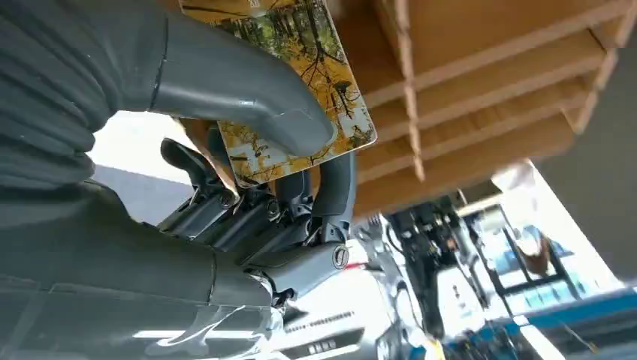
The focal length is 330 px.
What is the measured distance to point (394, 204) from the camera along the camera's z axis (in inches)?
9.70

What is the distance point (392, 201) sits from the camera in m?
0.246
